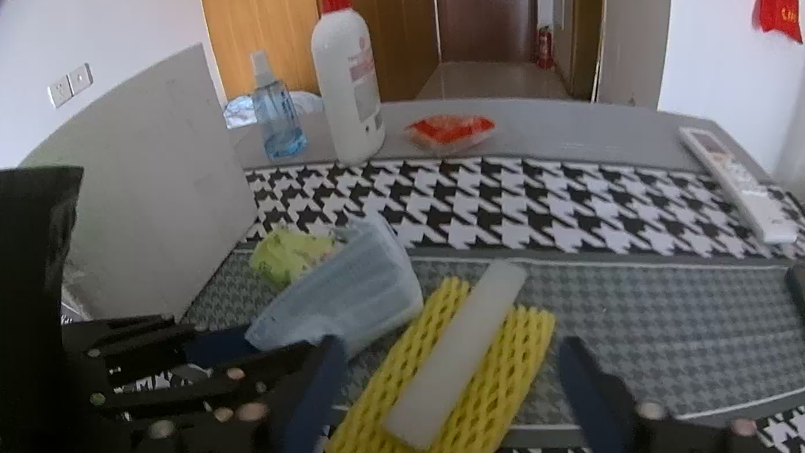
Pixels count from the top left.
Operator: If someone looks at this photo as it is, which side, left or right, should they search for the remote at x=736, y=179?
Robot: right
Operator: Using column numbers that increase to the right, is the column of the remote at x=736, y=179 the bigger number compared with the small spray bottle at x=276, y=116?
Robot: yes
Operator: Suppose a sheet of paper hides the photo's left half. Would most of the small spray bottle at x=276, y=116 be hidden?
Robot: yes
Operator: Dragging both straight at the camera, does the mask at x=347, y=299 reach it before the remote at x=736, y=179?
Robot: yes
